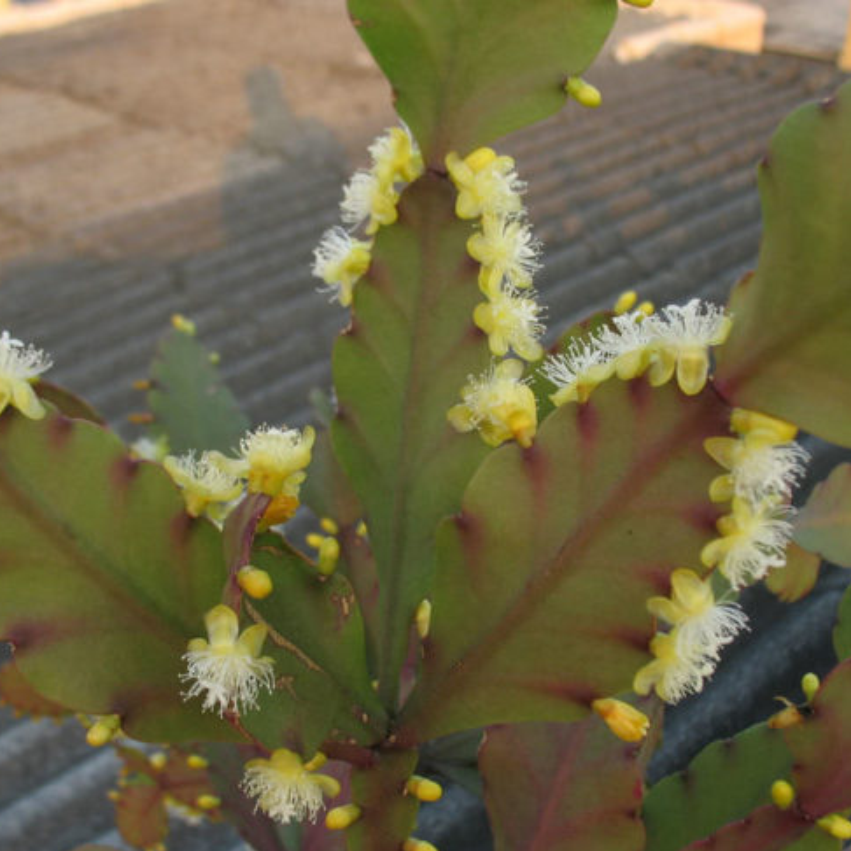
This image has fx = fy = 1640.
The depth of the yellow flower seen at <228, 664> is 29.1cm.
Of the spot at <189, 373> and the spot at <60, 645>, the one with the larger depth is the spot at <189, 373>.
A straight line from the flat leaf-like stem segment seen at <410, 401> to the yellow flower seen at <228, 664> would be 7.8cm long.
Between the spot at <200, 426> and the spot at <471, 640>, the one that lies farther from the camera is the spot at <200, 426>.
